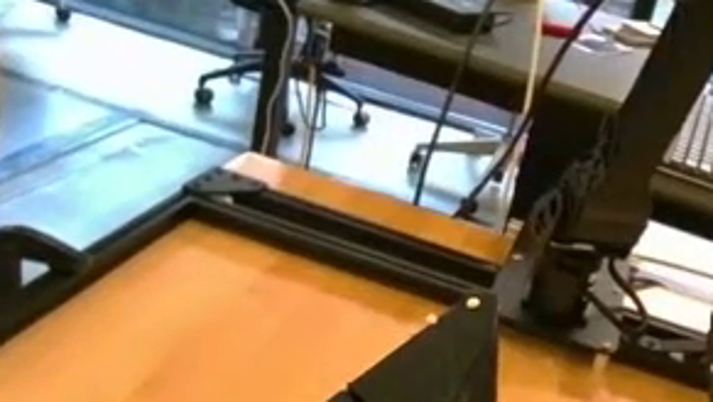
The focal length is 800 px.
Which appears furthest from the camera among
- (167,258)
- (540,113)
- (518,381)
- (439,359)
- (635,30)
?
(635,30)

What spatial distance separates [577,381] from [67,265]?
0.43m

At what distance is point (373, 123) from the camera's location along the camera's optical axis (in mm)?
3534

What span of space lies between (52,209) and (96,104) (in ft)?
2.74

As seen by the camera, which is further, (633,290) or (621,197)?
(633,290)

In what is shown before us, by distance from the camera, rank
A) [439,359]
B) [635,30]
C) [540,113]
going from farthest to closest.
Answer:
[635,30]
[540,113]
[439,359]

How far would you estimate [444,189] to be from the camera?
303.6cm

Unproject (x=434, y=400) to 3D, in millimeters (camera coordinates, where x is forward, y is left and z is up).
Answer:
(72, -7, -18)

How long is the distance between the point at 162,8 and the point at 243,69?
0.57 meters

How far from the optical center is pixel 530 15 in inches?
49.27

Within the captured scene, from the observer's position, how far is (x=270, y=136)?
2.61 m

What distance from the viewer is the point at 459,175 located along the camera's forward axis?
125.33 inches

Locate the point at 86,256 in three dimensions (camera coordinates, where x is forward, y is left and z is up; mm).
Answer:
(700, 212, -44)

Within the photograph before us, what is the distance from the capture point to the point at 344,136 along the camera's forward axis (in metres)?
3.37

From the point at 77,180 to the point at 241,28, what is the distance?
49.20 inches

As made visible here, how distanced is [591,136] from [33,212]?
2.05m

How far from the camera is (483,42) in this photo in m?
1.08

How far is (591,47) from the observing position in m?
1.17

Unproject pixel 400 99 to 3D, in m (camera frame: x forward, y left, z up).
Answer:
(3.603, -0.210, 0.457)

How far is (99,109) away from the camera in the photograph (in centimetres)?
333.9

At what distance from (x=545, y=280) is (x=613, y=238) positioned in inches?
3.25

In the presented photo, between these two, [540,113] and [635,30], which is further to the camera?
[635,30]

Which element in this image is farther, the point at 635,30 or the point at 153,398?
the point at 635,30
